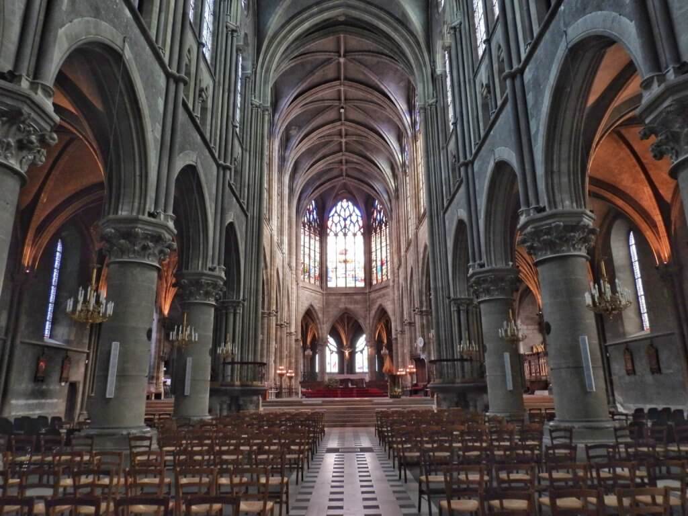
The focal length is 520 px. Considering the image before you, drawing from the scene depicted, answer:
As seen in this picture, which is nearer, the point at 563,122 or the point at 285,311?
the point at 563,122

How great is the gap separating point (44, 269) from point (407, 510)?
23270 mm

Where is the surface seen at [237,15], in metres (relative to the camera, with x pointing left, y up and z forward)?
(5.04, 11.51, 24.77)

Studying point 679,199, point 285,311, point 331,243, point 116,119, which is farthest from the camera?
point 331,243

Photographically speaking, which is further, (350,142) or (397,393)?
(350,142)

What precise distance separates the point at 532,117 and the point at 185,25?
10.7m

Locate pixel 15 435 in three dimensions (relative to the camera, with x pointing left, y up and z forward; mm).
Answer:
(6680, -3617, 10641)

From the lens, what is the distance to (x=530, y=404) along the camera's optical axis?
92.9 feet

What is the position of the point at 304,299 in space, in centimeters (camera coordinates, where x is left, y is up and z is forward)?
(412, -433, 5388)

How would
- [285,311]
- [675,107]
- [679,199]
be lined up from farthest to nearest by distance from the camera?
[285,311] > [679,199] > [675,107]

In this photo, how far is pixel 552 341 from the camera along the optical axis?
12547 mm

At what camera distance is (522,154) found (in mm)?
14430

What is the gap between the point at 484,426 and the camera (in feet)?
36.9

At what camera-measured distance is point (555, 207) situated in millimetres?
13078

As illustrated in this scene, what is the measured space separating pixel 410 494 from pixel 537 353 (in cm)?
3404

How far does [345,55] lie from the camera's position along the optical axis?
124 ft

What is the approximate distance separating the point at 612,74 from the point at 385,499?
1190 cm

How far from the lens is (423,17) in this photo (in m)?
31.1

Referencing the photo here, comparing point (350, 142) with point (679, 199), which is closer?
point (679, 199)

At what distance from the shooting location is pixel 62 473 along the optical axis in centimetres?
833

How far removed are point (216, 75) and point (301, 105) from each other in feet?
68.0

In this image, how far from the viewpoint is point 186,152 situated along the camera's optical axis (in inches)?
644

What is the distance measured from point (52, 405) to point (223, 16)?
19225 millimetres
